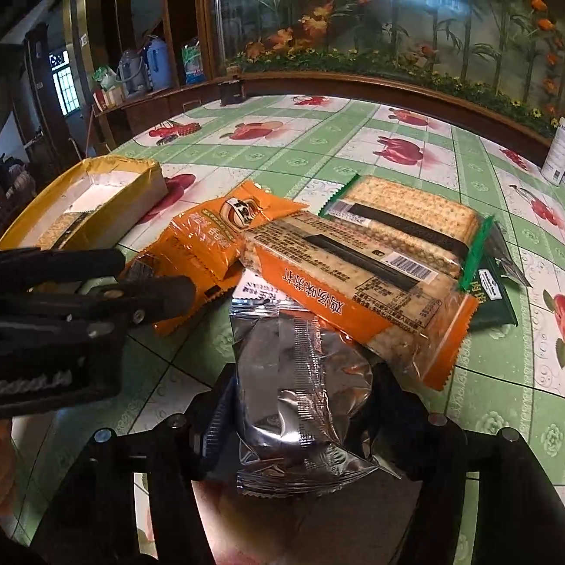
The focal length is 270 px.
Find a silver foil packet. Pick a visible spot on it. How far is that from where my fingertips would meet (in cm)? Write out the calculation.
Where the fingertips would meet: pixel (307, 373), depth ≈ 12.9 cm
Silver foil packet: pixel (303, 377), depth ≈ 10.0 cm
Forward = object depth - fingertip depth = 10.0 - 12.9 = -2.9 cm
Right of the fingertips ≈ -0.2 cm
Down from the fingertips ≈ -0.7 cm
Total distance = √(forward² + right² + down²) = √((-2.9)² + (-0.2)² + (-0.7)²) = 3.0 cm
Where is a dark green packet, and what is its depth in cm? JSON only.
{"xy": [494, 310], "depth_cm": 12.1}
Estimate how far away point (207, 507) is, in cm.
8.7
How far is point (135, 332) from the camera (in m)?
0.14
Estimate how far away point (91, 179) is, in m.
0.25
